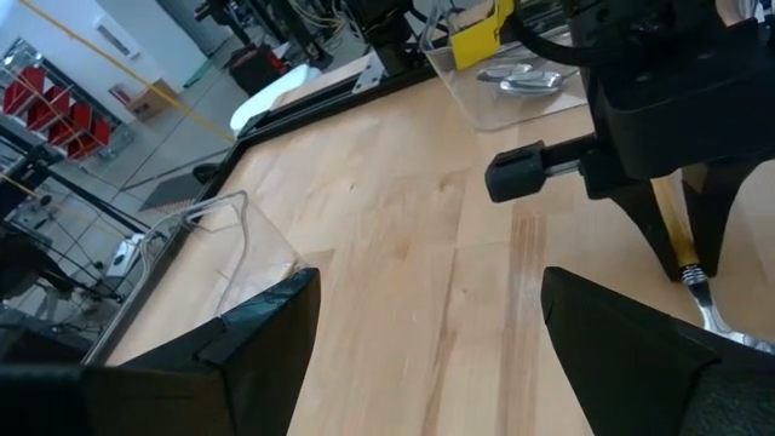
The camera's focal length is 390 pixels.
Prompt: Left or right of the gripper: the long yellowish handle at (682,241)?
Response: right

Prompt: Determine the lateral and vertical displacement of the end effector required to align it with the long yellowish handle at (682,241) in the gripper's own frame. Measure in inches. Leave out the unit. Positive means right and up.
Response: 6.1, -1.2

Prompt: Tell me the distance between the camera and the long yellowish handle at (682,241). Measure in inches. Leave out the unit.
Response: 8.7

